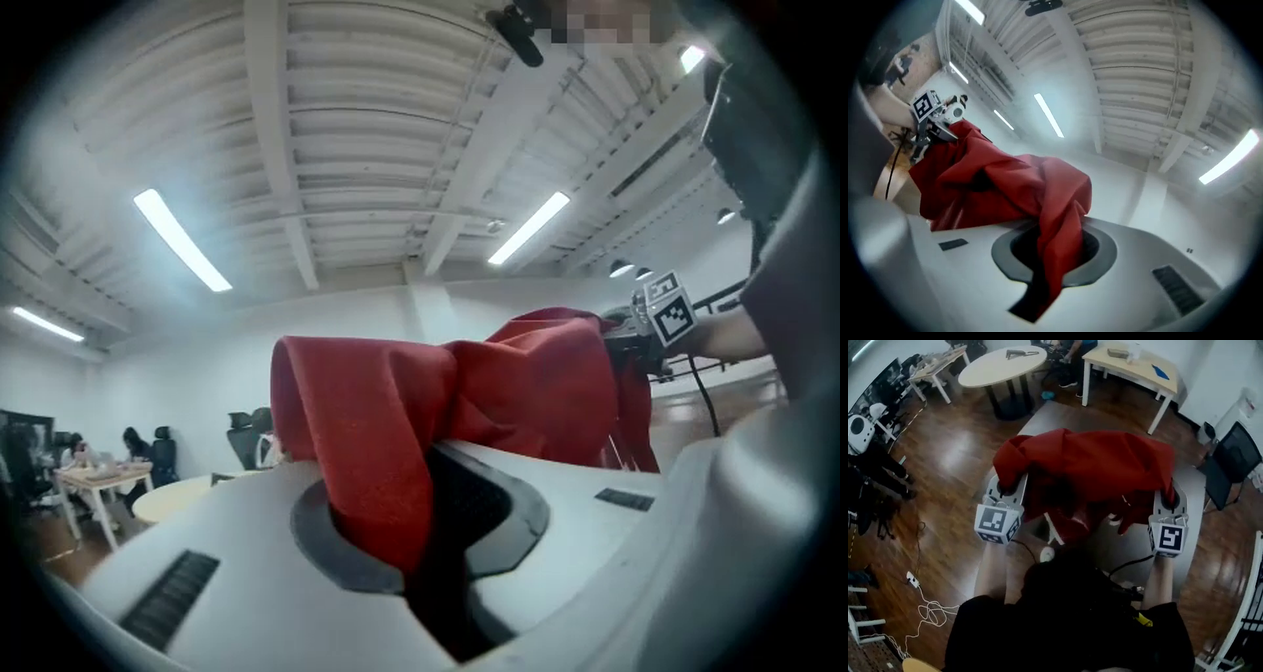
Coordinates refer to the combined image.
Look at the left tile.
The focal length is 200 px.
Input: What is the distance between the camera and the surface at (254,465)?
Output: Roughly 1.37 m from the viewpoint.
Input: Not the pixel distance, the real one: how far is the surface at (373,236) from the surface at (549,199)?
Output: Around 1.98 m, point to point.
Input: please estimate depth for the surface at (373,236)
Output: Close to 2.29 m.
